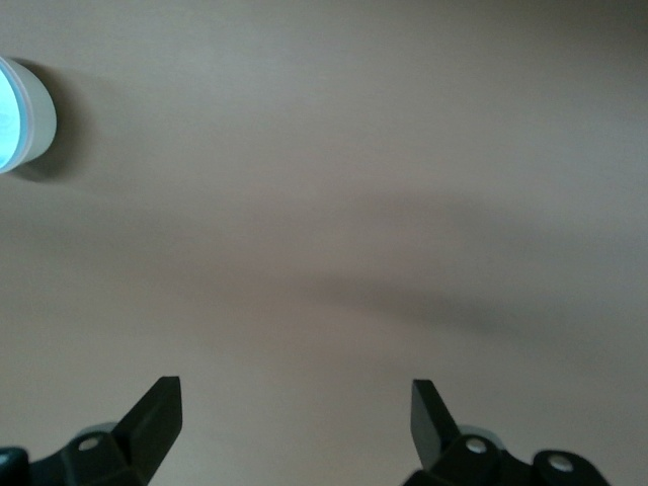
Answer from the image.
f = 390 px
What move do the gripper fingers need, in their own frame, to reach the white bowl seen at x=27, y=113, in centimetres?

25.9 centimetres to the left, 15.6 centimetres up, 21.1 centimetres forward

